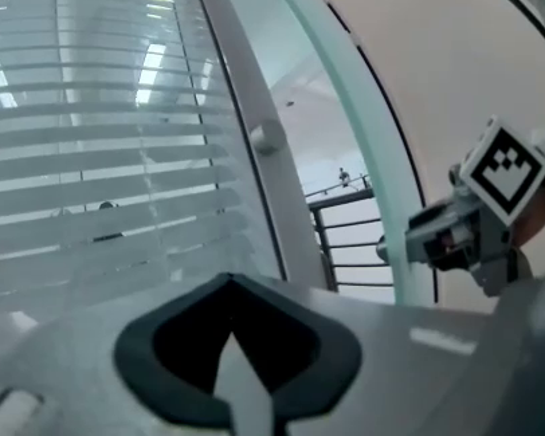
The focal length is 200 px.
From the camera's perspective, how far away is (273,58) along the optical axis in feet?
4.05

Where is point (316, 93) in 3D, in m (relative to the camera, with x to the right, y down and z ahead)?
(0.349, -0.860, 1.285)

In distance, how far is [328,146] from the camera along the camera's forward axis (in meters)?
1.44

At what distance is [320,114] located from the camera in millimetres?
1355

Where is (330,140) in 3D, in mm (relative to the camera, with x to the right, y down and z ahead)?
(436, -539, 1398)

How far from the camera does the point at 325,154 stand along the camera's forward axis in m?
1.48

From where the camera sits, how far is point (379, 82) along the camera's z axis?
0.70m

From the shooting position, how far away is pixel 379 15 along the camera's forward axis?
0.72 m

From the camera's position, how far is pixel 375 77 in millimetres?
703

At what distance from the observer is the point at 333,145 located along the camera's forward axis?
1409 mm

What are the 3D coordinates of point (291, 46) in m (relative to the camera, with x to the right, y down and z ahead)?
(0.201, -1.155, 1.108)

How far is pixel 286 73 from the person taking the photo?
48.75 inches
